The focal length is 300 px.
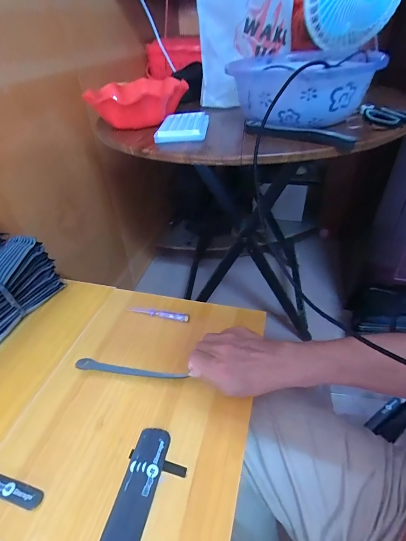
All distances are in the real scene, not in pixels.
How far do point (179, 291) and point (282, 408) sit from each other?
1238 mm

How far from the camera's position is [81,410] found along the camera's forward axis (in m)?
0.407

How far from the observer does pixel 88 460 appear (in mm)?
362

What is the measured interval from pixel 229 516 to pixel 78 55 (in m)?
1.862

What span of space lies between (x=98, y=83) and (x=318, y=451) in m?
1.836

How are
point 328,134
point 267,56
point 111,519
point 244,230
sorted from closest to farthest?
1. point 111,519
2. point 328,134
3. point 267,56
4. point 244,230

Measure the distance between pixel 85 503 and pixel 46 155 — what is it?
1422 millimetres

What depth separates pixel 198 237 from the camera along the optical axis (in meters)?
1.503

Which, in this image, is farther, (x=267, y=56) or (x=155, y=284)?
(x=155, y=284)

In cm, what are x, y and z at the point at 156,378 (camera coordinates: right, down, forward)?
(-6.6, 15.4, 42.3)

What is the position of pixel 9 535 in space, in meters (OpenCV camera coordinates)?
(-0.201, 0.275, 0.310)

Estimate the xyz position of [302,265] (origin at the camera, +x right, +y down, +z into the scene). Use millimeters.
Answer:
(488, -24, 1460)

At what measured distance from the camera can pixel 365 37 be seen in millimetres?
741

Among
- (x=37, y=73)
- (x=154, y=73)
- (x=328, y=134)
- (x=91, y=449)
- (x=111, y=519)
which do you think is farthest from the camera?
(x=37, y=73)

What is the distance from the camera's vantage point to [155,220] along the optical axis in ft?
4.625

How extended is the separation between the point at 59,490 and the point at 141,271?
50.38 inches

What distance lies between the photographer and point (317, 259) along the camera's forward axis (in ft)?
4.741

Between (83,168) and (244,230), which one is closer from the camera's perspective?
(83,168)

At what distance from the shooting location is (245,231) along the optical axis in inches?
55.38

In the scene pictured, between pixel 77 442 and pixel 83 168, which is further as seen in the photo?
pixel 83 168

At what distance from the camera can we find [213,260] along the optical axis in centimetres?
153.2

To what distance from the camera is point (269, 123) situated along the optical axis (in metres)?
0.556

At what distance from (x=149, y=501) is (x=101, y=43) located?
66.94 inches
